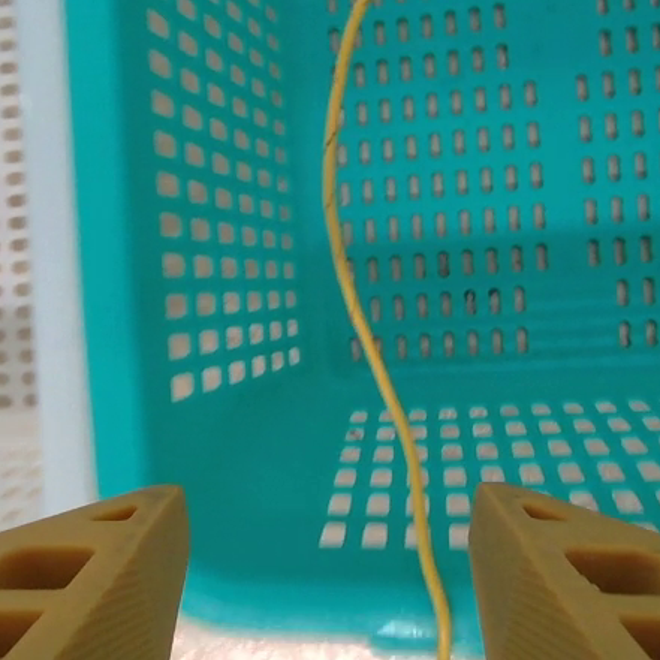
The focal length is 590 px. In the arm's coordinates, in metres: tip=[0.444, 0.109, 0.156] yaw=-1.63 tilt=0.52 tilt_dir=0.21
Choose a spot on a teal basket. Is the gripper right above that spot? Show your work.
Teal basket: at (573, 151)
Spot straight below the gripper: (381, 405)
Gap right in the image ≈ 0.071 m
Gap up in the image ≈ 0.091 m
Image right, in the arm's axes = (cos(yaw), sin(yaw)) = (cos(-1.63), sin(-1.63)) = (-0.059, -0.998)
Image up, in the arm's axes = (-sin(yaw), cos(yaw)) = (0.998, -0.059)
Move = gap right · image right + gap up · image up = 0.071 · (-0.059, -0.998) + 0.091 · (0.998, -0.059) = (0.087, -0.076) m
New position = tip + move = (0.444, 0.109) + (0.087, -0.076) = (0.531, 0.033) m
Length of the move = √(0.087² + (-0.076)²) = 0.116 m
Lined up (within 0.02 m)? 0.116 ≥ 0.02, so no
